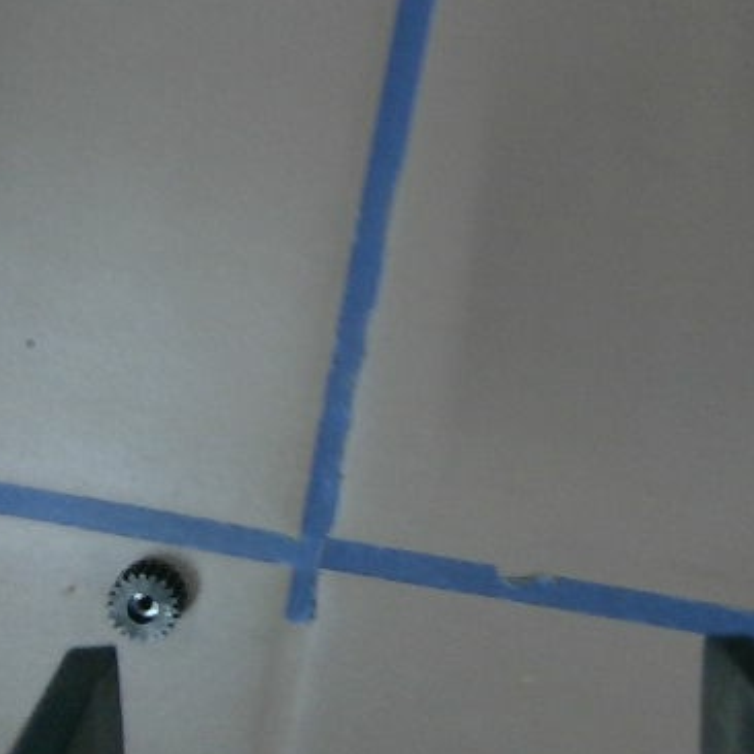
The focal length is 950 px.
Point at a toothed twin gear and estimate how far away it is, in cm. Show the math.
Pixel: (149, 596)
Edges: (118, 580), (175, 618)
Size in pixels = √((175 - 118)² + (618 - 580)²) = 69 px
Physical size ≈ 2.0 cm
Depth = focal length · physical size / size in pixels = 950 · 2.0 / 69 = 27.5 cm
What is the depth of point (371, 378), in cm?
27.6
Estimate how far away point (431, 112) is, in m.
0.266
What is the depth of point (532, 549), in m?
0.280
